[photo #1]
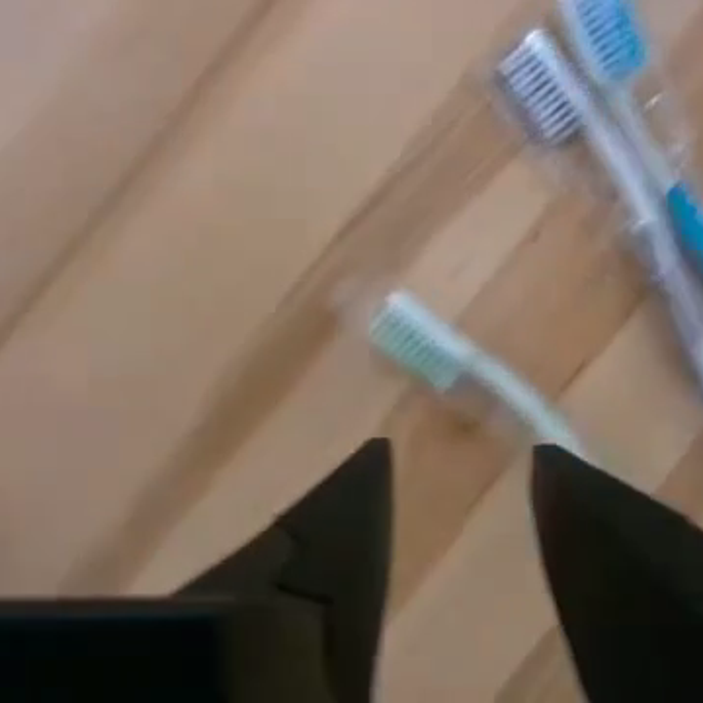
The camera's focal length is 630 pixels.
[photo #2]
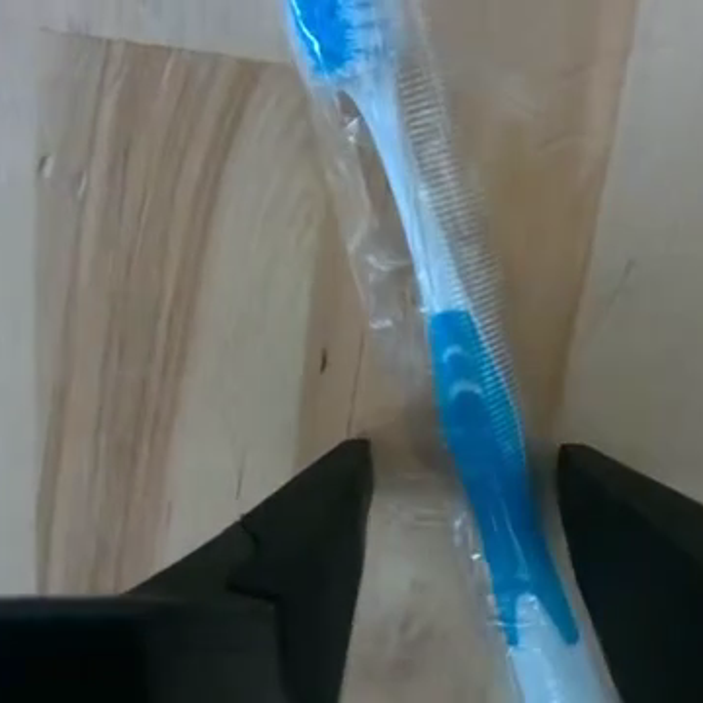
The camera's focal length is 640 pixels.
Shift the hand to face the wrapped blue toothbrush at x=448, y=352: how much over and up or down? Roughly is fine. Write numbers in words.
Left: zero centimetres, up: two centimetres.
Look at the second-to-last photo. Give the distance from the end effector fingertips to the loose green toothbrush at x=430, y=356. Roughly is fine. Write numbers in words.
Eleven centimetres.
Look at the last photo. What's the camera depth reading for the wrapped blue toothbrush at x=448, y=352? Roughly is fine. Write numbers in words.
Ten centimetres.
